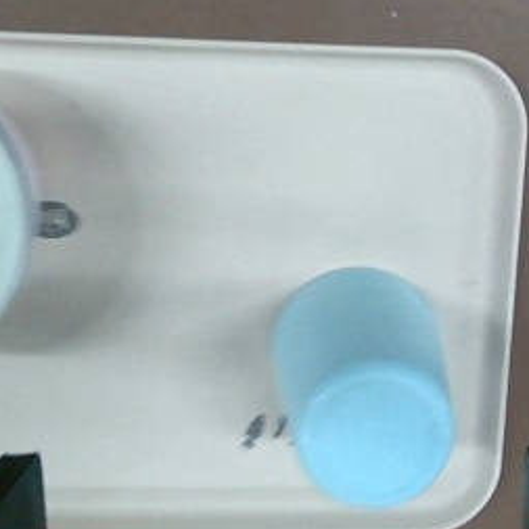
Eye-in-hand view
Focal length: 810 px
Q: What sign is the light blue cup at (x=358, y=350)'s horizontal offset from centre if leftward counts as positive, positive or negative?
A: negative
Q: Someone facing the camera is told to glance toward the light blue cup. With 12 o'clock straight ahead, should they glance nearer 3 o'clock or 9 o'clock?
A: 9 o'clock
